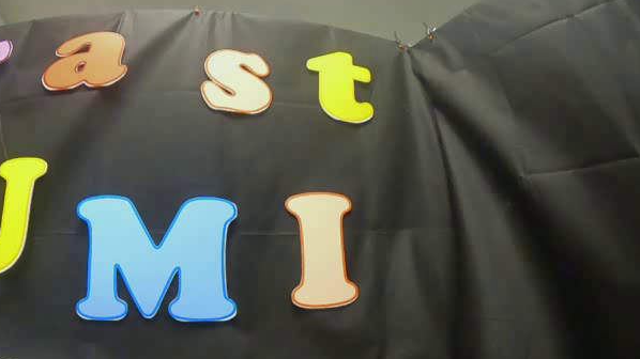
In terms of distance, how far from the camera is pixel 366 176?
2.984ft

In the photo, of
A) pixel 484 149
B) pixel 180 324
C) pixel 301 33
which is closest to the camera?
pixel 180 324

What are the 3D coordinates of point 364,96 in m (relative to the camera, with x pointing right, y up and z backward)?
(0.144, 0.284, -1.006)

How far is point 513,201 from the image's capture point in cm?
69.1

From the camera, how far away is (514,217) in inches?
26.87

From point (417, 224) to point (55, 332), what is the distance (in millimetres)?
934

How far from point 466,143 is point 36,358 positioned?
1.20m

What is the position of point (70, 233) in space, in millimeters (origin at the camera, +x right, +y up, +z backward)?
(-535, -114, -586)

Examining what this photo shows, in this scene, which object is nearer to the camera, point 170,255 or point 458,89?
point 170,255

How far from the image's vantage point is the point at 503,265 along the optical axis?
670mm

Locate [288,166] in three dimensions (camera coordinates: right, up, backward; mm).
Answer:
(-76, 37, -841)

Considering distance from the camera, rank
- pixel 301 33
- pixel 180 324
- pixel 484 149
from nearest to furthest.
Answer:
1. pixel 180 324
2. pixel 484 149
3. pixel 301 33

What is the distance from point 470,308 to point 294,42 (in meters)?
0.95

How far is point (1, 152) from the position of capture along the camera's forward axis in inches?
22.10

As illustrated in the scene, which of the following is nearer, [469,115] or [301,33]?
[469,115]

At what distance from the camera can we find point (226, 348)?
0.64 metres

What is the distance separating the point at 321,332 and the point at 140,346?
1.387 feet

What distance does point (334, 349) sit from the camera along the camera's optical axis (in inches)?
28.71

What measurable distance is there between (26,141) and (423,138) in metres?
1.05

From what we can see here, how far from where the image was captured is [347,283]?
2.608ft

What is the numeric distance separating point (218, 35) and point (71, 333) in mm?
984

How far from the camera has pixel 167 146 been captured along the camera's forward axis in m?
0.74
